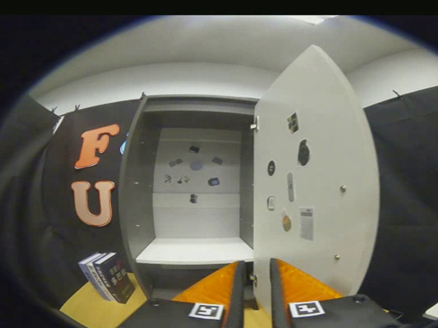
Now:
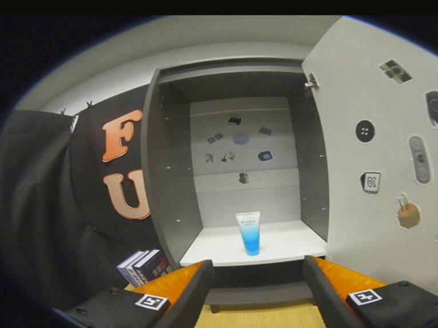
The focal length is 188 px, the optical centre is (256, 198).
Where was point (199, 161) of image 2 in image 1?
[159, 181]
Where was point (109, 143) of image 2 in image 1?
[84, 151]
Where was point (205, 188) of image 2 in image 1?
[161, 204]
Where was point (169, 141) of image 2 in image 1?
[140, 160]
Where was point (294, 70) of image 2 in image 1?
[248, 112]
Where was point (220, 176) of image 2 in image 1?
[175, 195]
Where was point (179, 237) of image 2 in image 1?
[137, 239]
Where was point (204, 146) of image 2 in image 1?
[166, 168]
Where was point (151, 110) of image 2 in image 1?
[133, 135]
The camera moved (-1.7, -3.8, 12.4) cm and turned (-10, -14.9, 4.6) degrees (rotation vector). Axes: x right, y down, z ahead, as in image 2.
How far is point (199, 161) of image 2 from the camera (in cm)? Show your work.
In image 1: (159, 181)
Lens distortion: too large to triangulate
Depth ≈ 62.1 cm
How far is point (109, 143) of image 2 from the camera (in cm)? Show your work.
In image 1: (84, 151)
Lens distortion: too large to triangulate
Depth ≈ 69.2 cm
